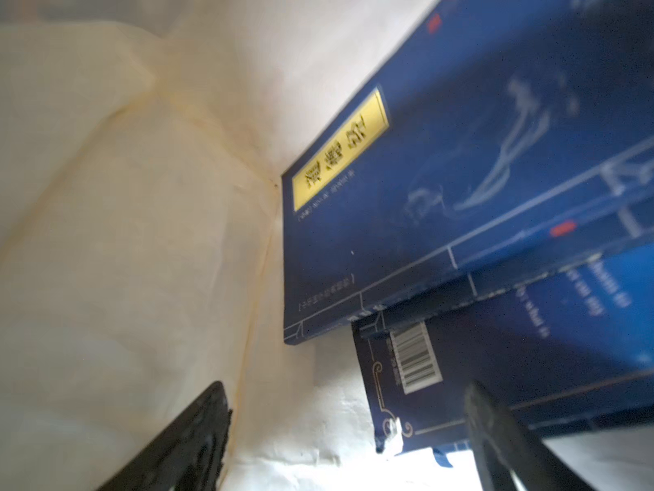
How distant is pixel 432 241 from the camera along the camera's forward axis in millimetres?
116

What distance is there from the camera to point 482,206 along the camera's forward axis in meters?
0.10

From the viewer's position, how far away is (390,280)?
4.99 inches

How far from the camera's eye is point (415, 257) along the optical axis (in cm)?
12.0

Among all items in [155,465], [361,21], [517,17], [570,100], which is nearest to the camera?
[155,465]

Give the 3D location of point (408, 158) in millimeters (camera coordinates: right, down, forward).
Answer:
(41, -41, 136)

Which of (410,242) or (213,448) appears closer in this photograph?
(213,448)

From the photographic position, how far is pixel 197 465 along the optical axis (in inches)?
3.26

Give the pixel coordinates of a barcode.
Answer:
[417,358]

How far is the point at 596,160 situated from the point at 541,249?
2.9 cm

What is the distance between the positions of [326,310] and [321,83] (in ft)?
0.45

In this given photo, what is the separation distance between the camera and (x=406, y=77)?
15.0cm

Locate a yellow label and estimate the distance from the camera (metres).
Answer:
(341, 151), 0.179 metres

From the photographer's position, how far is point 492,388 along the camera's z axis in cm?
10.1

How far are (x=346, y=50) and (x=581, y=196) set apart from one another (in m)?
0.15

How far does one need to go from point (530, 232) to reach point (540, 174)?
1.9 cm

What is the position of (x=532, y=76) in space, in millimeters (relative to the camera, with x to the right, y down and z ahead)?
(78, -60, 100)

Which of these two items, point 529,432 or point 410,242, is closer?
point 529,432

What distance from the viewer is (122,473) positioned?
61 millimetres
